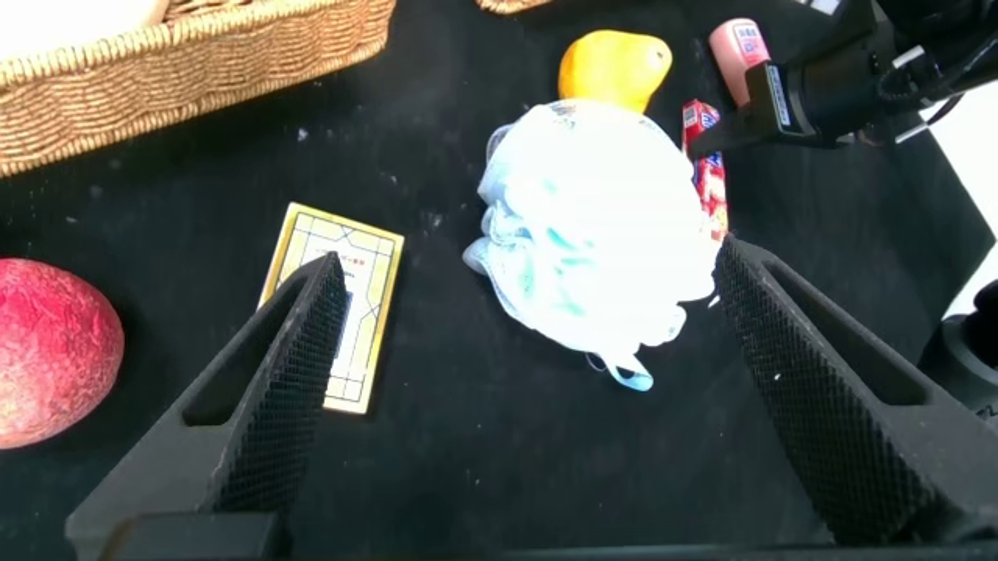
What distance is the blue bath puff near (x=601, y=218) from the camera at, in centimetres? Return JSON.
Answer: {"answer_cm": 24.9}
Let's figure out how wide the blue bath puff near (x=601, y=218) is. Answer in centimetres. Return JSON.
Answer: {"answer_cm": 15.0}
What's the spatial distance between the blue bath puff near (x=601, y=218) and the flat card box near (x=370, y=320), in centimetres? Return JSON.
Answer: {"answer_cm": 12.9}
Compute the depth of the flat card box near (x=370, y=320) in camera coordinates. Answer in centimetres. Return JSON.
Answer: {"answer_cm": 26.4}
